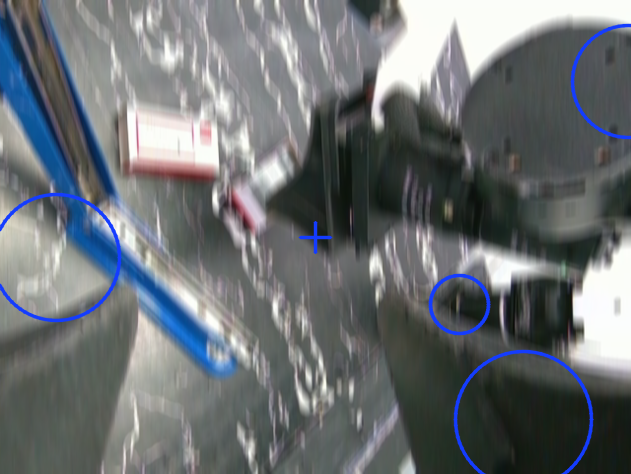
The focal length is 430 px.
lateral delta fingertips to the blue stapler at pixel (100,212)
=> For the blue stapler at pixel (100,212): 8.9 cm left.
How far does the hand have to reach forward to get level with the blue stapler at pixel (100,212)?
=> The blue stapler at pixel (100,212) is 8.2 cm ahead.
